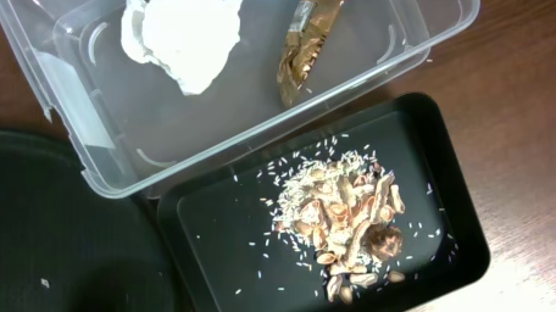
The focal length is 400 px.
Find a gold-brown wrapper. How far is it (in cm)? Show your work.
Pixel: (318, 9)
Edges: (288, 35), (320, 51)
Span in pixels = sqrt((320 - 288)^2 + (51 - 35)^2) = 36 px
Real span: about 3.3 cm
Depth = focal length * real span / span in pixels = 400 * 3.3 / 36 = 36.7 cm
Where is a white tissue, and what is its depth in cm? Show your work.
Pixel: (179, 27)
Edges: (122, 36), (233, 46)
Span in pixels = sqrt((233 - 122)^2 + (46 - 36)^2) = 111 px
Real span: about 9.4 cm
Depth = focal length * real span / span in pixels = 400 * 9.4 / 111 = 33.9 cm
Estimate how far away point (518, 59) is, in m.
0.398
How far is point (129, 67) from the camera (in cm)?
37.5
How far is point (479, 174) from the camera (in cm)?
40.3
